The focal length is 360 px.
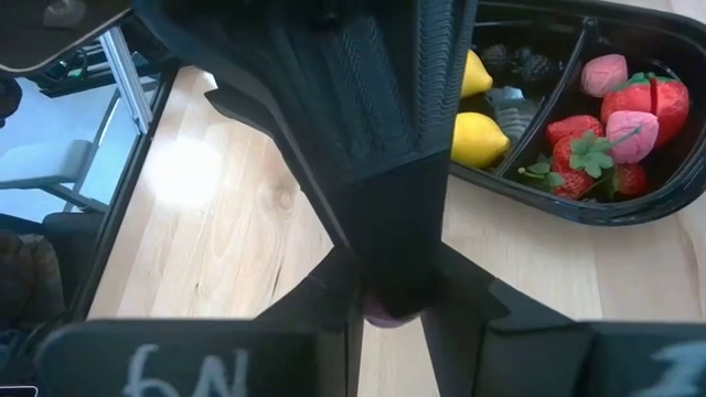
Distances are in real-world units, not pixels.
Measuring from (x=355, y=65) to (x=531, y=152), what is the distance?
219mm

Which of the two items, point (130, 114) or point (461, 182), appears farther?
point (130, 114)

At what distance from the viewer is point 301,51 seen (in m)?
0.064

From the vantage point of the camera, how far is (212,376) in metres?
0.036

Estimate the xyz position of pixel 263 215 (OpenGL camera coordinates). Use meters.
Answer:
(-0.085, -0.016, -0.342)

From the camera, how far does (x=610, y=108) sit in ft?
0.766

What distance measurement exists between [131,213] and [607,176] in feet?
1.503

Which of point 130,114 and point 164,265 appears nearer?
point 164,265

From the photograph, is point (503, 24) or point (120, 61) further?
point (120, 61)

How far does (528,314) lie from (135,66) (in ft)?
1.758

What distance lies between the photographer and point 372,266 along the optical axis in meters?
0.080

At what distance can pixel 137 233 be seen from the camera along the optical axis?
1.296 feet

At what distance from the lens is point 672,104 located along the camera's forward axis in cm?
21.4

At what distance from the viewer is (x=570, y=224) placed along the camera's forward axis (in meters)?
0.242

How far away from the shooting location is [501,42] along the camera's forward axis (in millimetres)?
309

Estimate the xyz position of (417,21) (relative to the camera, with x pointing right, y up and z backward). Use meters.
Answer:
(0.012, 0.032, -0.064)

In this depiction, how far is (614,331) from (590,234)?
241 mm

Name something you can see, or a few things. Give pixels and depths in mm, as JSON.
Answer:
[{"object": "tupperware", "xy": [574, 204], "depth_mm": 204}]
